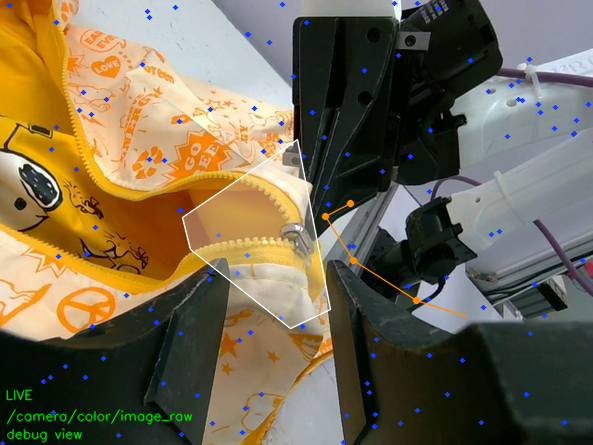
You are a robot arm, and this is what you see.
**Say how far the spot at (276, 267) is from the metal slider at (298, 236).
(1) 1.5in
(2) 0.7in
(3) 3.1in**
2

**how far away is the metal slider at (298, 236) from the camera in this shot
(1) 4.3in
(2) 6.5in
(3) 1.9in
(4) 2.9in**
2

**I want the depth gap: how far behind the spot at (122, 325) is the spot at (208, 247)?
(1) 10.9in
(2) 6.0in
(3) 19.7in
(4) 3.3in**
4

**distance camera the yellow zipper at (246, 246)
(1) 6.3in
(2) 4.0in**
1

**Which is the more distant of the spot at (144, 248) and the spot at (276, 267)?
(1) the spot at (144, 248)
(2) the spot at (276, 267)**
1

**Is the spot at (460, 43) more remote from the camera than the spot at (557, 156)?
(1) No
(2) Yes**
1

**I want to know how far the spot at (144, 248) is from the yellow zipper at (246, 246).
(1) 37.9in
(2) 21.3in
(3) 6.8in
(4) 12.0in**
3

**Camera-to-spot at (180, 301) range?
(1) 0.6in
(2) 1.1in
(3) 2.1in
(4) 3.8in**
4

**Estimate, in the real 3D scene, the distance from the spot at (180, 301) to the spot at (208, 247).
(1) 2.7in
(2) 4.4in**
1

